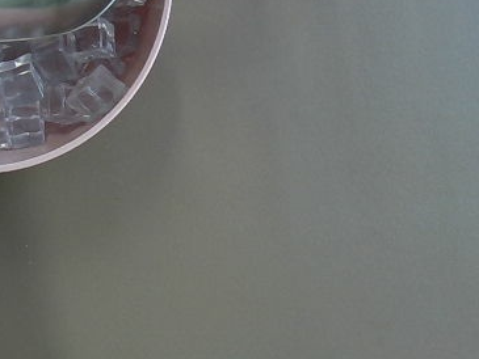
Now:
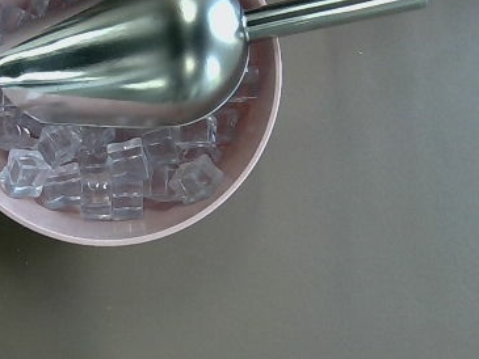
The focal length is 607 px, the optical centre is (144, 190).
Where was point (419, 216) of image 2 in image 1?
[349, 118]
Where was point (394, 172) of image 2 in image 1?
[320, 73]
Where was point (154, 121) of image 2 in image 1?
[39, 31]
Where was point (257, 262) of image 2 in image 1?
[181, 183]
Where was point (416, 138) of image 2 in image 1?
[341, 34]
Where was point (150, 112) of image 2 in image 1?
[29, 19]
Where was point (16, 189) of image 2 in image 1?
out of view
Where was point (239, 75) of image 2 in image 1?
out of view
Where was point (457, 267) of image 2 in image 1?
[392, 169]
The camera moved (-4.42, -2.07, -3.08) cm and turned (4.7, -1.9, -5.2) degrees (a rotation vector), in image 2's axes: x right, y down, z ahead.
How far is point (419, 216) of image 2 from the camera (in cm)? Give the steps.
In image 1: (349, 118)
Lens distortion: small
With the camera's turn undone = (349, 118) rotated by (-4.7, 1.9, 5.2) degrees = (374, 187)
Parallax in x = 374 - 419 = -45 px
Pixels from centre = 374 - 144 = 230 px
Depth = (focal length * move right - pixels from centre * move ahead) / parallax = (607 * (-4.42) - 230 * (-3.08)) / (-45) = (-2682.94 - (-708.4)) / (-45) = -1974.54 / (-45) = 43.9 cm
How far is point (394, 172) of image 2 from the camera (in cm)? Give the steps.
In image 1: (320, 73)
Lens distortion: small
With the camera's turn undone = (320, 73) rotated by (-4.7, 1.9, 5.2) degrees = (348, 140)
Parallax in x = 348 - 394 = -46 px
Pixels from centre = 348 - 144 = 204 px
Depth = (focal length * move right - pixels from centre * move ahead) / parallax = (607 * (-4.42) - 204 * (-3.08)) / (-46) = (-2682.94 - (-628.32)) / (-46) = -2054.62 / (-46) = 44.7 cm
